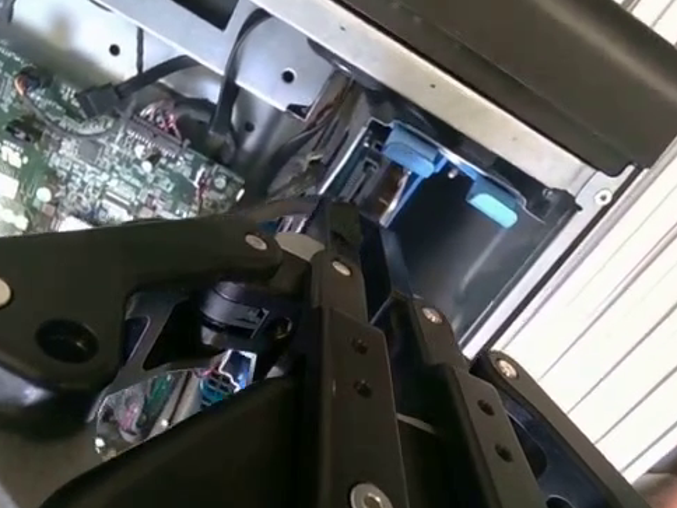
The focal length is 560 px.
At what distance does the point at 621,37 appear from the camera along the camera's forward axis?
147 millimetres

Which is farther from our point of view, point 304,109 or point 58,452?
point 304,109

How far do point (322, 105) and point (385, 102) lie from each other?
0.053 meters

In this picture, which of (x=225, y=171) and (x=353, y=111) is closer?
(x=353, y=111)

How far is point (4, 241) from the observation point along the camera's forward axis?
0.075 m

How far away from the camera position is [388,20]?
143 millimetres

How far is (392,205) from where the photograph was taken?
0.607 ft

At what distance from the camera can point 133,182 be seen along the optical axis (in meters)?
0.316

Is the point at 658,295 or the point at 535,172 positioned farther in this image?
the point at 658,295

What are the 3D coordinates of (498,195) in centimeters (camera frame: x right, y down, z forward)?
(5.0, -1.8, 17.3)

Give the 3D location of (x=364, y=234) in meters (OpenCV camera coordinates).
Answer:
(0.007, -0.006, 0.158)

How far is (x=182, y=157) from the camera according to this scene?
1.017 feet

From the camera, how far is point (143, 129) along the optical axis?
299mm

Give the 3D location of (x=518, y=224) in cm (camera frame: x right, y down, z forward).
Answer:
(6.4, -1.0, 19.8)

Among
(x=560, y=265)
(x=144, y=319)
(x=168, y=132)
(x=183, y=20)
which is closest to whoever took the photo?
(x=144, y=319)

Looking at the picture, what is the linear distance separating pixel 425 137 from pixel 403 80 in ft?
0.081

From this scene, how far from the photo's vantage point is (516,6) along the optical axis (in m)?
0.141

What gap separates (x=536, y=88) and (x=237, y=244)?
0.307 feet

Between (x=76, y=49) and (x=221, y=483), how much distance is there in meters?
0.299

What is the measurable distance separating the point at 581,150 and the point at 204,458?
136 mm

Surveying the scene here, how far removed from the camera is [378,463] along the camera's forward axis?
7.0 centimetres

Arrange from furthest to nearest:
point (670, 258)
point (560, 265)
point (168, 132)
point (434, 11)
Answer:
point (670, 258) → point (168, 132) → point (560, 265) → point (434, 11)
